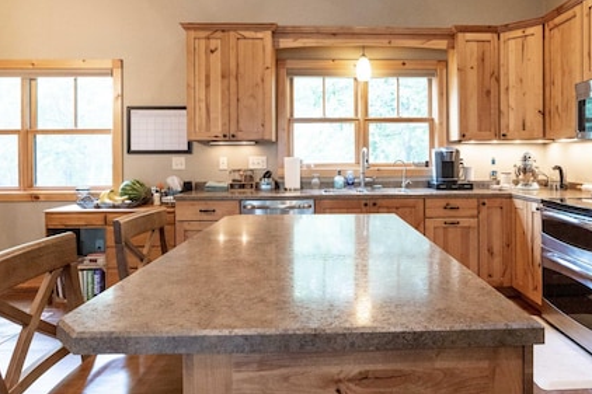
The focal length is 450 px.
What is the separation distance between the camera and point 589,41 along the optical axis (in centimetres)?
299

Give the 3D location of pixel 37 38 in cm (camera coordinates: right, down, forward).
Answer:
(-240, -149, 429)

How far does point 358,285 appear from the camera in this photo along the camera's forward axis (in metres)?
1.02

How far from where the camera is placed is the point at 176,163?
4327 mm

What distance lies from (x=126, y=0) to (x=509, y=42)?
3.53m

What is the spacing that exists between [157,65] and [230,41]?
83 cm

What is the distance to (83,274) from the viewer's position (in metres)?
3.86

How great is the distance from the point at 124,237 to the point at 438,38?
3404mm

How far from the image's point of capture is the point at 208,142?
4125 mm

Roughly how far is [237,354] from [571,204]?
2615 millimetres

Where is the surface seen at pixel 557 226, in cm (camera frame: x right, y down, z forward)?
(173, 19, 285)

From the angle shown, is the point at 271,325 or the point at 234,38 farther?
the point at 234,38

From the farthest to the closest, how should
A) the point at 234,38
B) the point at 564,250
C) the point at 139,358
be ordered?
the point at 234,38 > the point at 564,250 > the point at 139,358

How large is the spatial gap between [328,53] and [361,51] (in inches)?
12.4

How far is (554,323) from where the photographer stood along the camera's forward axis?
3.02m

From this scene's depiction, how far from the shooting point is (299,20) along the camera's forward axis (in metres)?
4.12

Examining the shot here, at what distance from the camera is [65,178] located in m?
4.50

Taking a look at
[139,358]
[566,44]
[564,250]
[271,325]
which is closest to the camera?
[271,325]

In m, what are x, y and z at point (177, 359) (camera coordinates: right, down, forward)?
(-0.34, 0.48, 1.41)

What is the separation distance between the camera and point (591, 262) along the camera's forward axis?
98.1 inches

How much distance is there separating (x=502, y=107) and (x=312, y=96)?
1784 millimetres

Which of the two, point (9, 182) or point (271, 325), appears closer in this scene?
point (271, 325)
